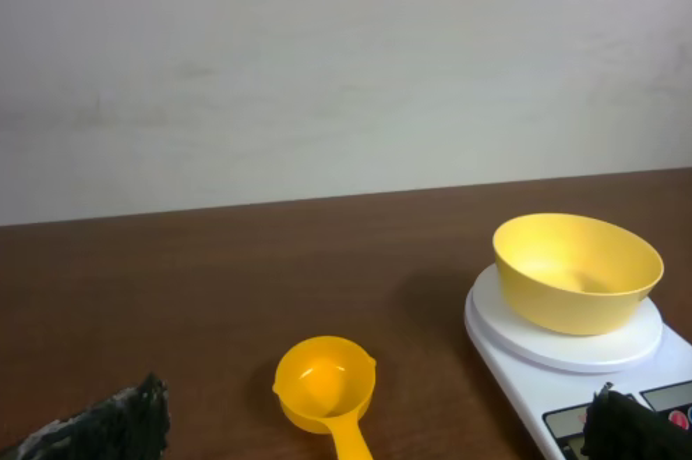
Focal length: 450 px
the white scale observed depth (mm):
309
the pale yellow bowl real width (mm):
111
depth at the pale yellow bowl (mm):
385
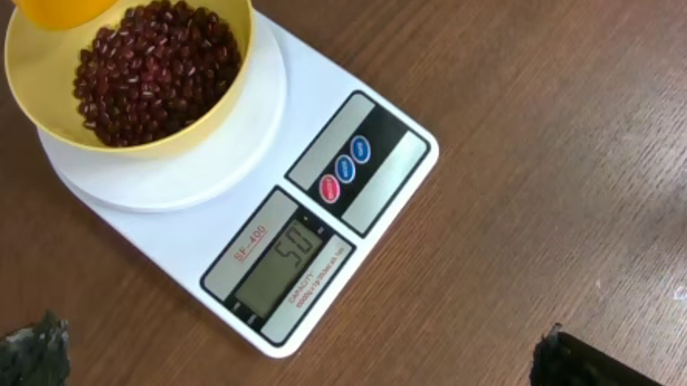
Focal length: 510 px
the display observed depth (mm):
272
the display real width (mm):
21
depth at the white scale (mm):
274
